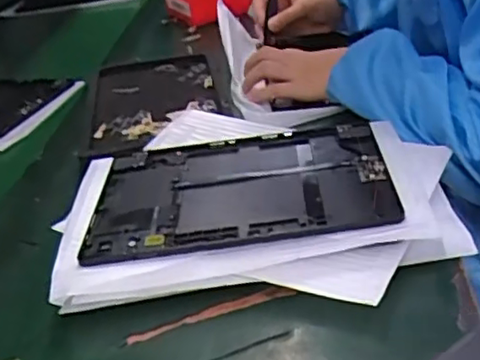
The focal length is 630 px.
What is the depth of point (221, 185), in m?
0.517
